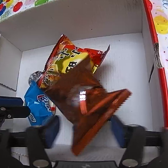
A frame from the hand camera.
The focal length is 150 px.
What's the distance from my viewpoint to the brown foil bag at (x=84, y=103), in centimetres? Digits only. 13.8
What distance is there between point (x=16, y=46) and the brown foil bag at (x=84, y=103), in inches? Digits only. 10.6
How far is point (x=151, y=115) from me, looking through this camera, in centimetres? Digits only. 22.3
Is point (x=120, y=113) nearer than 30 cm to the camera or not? Yes.
